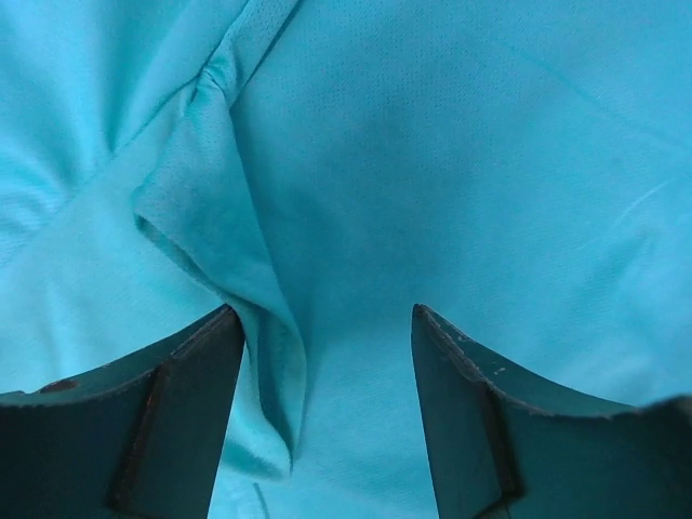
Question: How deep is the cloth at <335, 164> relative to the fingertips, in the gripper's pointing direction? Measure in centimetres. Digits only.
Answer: 4.6

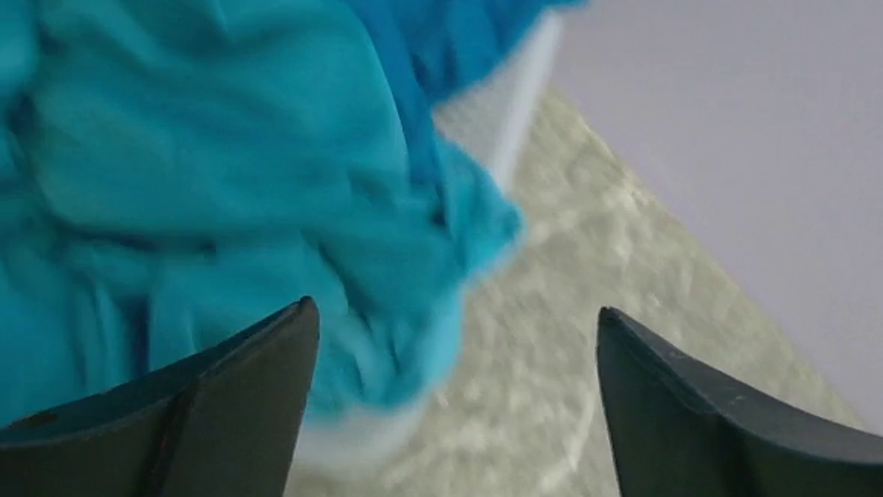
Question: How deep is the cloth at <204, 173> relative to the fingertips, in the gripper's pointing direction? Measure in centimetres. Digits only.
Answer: 6.8

